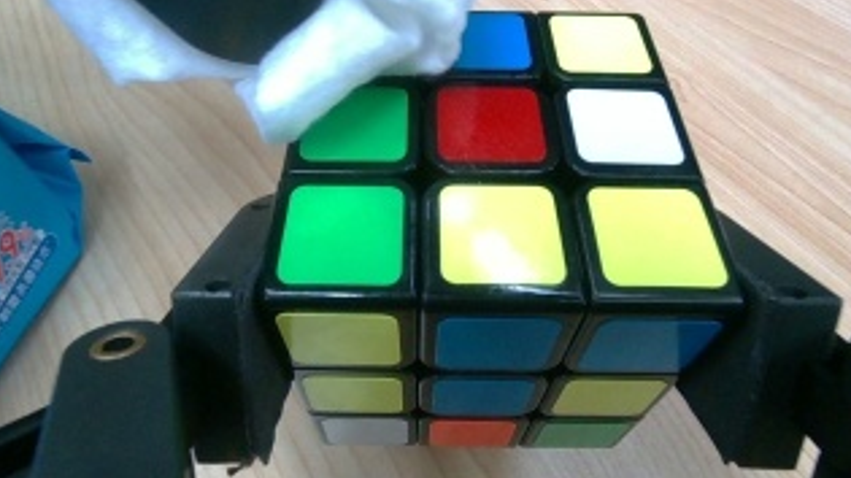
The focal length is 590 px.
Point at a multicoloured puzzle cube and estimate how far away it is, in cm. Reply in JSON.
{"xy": [501, 284], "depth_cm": 6.1}
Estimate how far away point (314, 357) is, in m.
0.070
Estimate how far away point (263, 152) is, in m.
0.213
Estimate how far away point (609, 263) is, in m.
0.062
